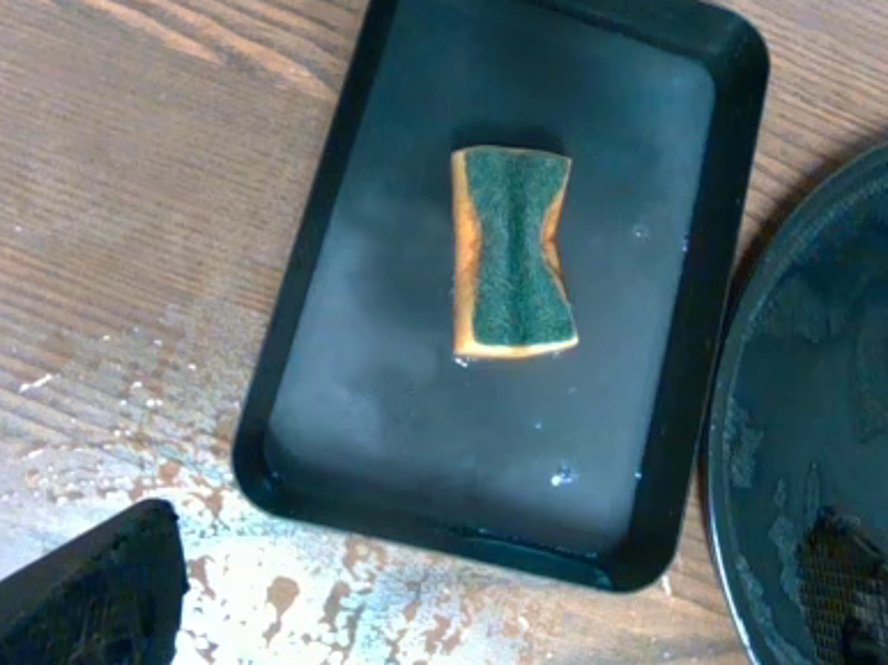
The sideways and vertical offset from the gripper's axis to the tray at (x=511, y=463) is 1 cm right and 15 cm down.
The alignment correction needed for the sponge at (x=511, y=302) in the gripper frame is 1 cm right and 8 cm down.
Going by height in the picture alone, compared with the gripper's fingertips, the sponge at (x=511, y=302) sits higher.
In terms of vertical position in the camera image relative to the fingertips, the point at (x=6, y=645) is further down.
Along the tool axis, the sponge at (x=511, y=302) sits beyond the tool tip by 21 cm.
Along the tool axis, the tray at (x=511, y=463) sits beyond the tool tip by 20 cm.
